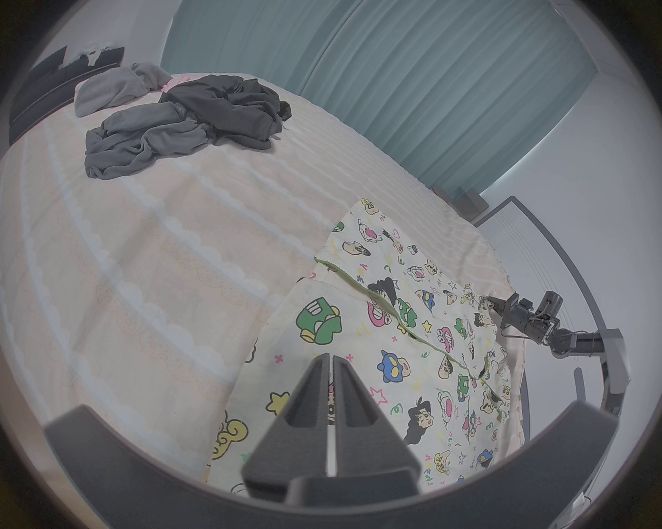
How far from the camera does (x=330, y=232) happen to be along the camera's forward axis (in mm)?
263

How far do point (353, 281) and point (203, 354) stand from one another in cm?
17.4

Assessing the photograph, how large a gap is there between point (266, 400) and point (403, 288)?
248 mm

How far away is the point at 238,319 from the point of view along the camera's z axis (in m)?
0.142

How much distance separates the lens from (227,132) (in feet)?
0.782

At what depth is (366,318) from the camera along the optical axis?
19.5 cm

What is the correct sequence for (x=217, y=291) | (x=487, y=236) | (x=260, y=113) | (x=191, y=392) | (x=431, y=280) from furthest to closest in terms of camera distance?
1. (x=487, y=236)
2. (x=431, y=280)
3. (x=260, y=113)
4. (x=217, y=291)
5. (x=191, y=392)

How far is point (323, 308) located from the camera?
172mm

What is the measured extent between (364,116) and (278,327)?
4.969 feet

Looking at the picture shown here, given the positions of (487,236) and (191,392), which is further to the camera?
(487,236)

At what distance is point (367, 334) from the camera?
0.191m

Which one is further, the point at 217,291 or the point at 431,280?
the point at 431,280

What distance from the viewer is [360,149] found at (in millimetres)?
695

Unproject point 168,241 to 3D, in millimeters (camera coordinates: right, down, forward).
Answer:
(-159, -22, 137)

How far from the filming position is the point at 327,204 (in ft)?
0.996

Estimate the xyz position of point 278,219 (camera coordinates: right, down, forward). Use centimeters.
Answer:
(-6.9, -5.9, 22.7)

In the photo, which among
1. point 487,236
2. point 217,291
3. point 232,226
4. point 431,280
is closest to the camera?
point 217,291

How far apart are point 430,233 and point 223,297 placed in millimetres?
600

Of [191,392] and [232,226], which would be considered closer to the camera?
[191,392]

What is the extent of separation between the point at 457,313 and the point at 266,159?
49.8 cm

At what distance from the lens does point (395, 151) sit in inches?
48.60

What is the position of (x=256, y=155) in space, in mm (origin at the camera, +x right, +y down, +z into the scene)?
(-136, -200, 282)

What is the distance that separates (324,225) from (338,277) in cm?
9.1
